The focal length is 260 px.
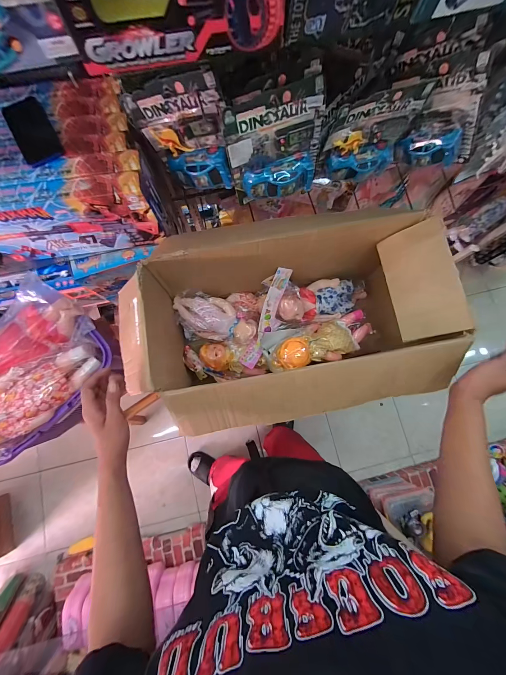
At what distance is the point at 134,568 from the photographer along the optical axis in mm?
401

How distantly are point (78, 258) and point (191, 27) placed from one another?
1.930ft

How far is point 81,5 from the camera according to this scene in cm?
27.4

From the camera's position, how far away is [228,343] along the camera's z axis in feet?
2.64

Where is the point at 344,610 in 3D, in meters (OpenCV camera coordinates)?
(0.081, 0.243, 0.235)

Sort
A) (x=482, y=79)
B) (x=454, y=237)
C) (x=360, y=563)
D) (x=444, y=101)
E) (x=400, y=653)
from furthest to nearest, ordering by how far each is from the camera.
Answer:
1. (x=454, y=237)
2. (x=444, y=101)
3. (x=482, y=79)
4. (x=360, y=563)
5. (x=400, y=653)

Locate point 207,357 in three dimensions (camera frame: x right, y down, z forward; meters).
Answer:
(-0.136, 0.061, 0.787)

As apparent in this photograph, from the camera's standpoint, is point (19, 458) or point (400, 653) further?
point (19, 458)

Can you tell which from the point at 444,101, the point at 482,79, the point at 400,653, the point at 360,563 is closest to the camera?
the point at 400,653

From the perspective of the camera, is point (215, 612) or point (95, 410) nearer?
point (215, 612)

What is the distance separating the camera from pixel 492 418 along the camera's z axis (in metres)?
1.65

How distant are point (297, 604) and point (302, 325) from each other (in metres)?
0.64

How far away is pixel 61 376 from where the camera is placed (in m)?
0.61

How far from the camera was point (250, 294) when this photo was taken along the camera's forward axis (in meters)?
0.80

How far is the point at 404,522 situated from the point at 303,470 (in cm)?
87.1

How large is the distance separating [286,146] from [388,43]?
0.25 m

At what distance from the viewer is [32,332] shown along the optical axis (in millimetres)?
616

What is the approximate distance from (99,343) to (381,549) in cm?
67.5

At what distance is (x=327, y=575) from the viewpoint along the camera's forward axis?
0.27 m

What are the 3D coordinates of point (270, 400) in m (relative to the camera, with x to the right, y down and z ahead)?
(0.036, 0.131, 0.547)

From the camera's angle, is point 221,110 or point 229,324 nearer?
point 221,110

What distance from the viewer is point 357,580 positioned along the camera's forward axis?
25.3 cm

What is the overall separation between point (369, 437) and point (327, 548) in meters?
1.30
